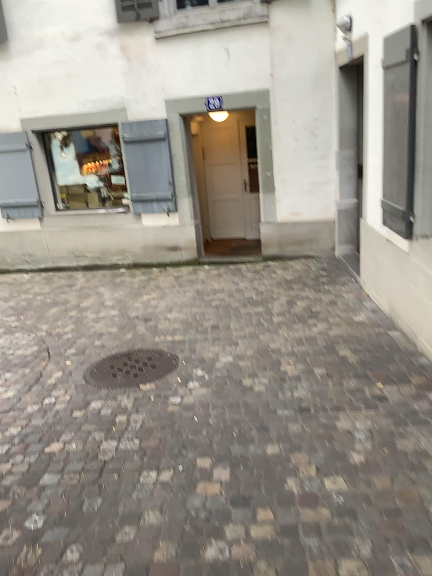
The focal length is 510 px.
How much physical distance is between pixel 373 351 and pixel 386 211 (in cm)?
117

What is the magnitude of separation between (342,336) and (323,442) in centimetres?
147

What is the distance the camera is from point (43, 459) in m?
2.80

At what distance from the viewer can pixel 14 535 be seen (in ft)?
7.31

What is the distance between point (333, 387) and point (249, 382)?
550mm

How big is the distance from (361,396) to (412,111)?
1.97 metres

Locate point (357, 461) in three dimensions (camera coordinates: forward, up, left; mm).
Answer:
(2448, -822, -669)

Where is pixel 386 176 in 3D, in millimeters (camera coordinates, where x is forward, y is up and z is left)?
(4057, 891, -1353)

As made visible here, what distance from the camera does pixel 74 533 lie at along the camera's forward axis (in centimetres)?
220

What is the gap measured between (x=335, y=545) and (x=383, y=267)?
2951mm

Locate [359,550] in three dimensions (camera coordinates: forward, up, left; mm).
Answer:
(1925, -972, -532)

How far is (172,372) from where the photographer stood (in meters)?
3.71

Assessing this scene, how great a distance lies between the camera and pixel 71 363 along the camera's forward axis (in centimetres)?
413

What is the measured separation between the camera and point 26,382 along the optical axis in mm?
3863

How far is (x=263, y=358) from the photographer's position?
3777 mm

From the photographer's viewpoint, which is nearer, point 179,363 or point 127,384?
point 127,384

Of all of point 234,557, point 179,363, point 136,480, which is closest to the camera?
point 234,557

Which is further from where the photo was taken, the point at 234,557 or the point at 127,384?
the point at 127,384

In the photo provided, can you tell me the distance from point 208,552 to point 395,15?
12.2 feet

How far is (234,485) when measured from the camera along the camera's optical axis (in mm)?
2389

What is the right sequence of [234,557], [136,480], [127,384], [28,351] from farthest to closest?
[28,351], [127,384], [136,480], [234,557]

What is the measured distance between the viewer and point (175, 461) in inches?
103
